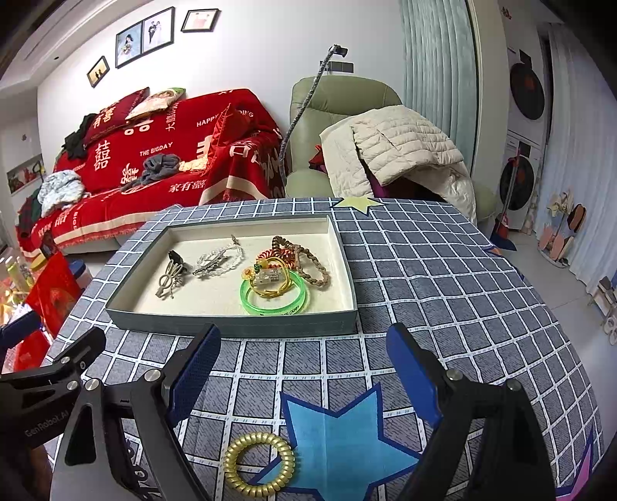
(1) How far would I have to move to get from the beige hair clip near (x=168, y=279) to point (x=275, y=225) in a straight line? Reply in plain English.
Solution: Taking depth into account, the beige hair clip near (x=168, y=279) and point (x=275, y=225) are 19.1cm apart.
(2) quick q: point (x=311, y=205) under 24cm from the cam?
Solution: no
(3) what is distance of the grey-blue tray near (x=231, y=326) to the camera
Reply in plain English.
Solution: From where the picture was taken, the grey-blue tray near (x=231, y=326) is about 21.6cm away.
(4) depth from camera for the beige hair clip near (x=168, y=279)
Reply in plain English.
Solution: The distance between the lens and the beige hair clip near (x=168, y=279) is 28.8cm.
